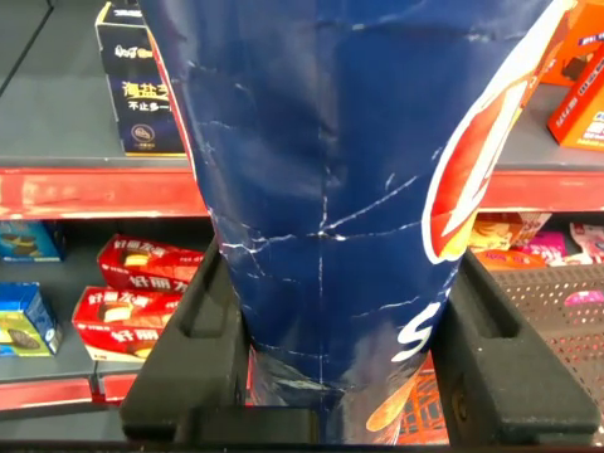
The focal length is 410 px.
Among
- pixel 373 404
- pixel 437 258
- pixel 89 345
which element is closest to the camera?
pixel 437 258

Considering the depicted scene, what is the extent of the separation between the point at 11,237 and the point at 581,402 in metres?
0.788

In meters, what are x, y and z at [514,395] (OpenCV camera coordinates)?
(0.035, 0.028, 0.068)

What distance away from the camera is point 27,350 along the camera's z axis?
59.8 cm

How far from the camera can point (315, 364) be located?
0.087 m

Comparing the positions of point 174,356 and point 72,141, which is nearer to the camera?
point 174,356

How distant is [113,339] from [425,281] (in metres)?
0.591

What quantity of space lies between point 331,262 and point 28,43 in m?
0.426

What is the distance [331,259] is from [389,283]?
12 millimetres

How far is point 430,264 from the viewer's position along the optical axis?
2.81 inches

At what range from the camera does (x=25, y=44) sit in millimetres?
367

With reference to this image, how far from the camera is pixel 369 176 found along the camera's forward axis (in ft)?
0.183

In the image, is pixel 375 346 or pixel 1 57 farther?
pixel 1 57

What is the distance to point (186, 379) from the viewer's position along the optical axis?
72mm

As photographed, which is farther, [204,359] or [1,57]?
[1,57]

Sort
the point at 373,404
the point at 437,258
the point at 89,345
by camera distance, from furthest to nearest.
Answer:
the point at 89,345 > the point at 373,404 > the point at 437,258

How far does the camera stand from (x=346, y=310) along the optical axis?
0.075 metres

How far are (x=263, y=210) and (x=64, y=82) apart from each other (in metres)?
0.355

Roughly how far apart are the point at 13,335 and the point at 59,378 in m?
0.087

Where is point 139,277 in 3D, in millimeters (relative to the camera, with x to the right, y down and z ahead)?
(-238, 75, 607)

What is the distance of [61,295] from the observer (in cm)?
66.5

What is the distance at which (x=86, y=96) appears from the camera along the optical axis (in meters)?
0.333

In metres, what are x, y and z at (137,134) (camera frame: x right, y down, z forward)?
(-0.119, -0.067, 0.301)
